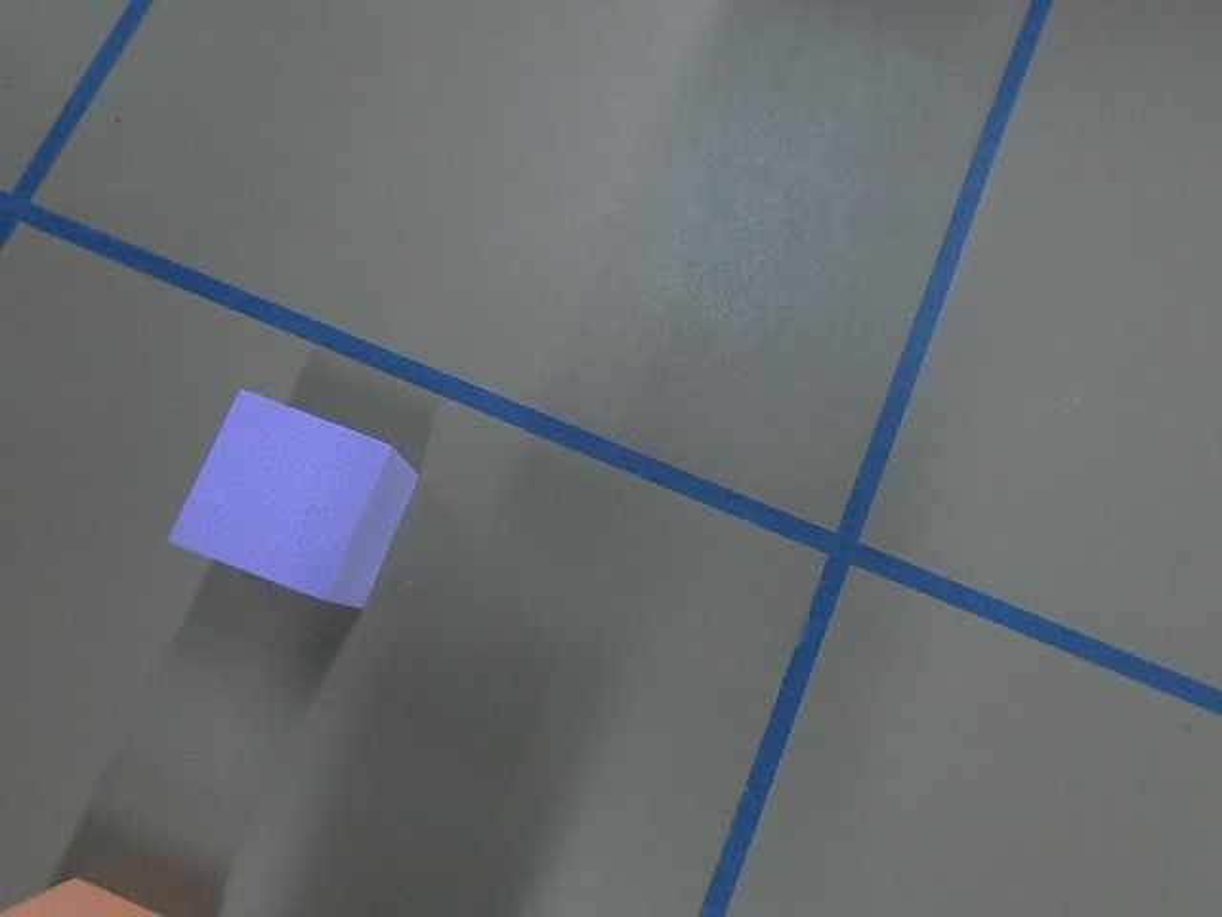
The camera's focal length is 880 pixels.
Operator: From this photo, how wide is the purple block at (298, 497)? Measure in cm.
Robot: 7.6 centimetres.
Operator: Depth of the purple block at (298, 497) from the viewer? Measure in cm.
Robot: 31.9 centimetres.
